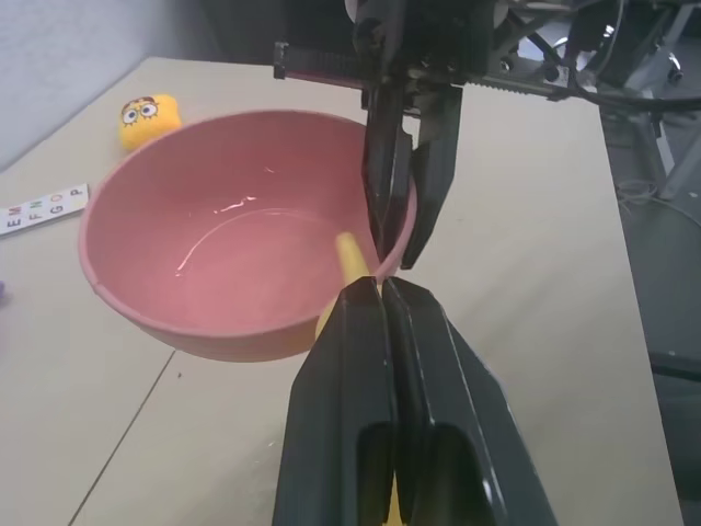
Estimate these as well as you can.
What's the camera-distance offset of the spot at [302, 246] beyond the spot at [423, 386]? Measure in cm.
around 13.9 cm

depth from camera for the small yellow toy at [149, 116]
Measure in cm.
around 52.1 cm

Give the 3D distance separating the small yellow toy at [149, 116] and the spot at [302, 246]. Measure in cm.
around 42.6 cm

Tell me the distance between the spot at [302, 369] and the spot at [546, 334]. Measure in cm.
around 32.8 cm

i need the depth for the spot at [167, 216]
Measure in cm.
around 19.3 cm

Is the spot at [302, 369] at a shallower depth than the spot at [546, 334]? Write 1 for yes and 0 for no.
1

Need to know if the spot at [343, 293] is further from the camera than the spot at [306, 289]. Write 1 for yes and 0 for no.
0

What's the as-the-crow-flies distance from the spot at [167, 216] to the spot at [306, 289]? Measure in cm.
around 7.1 cm

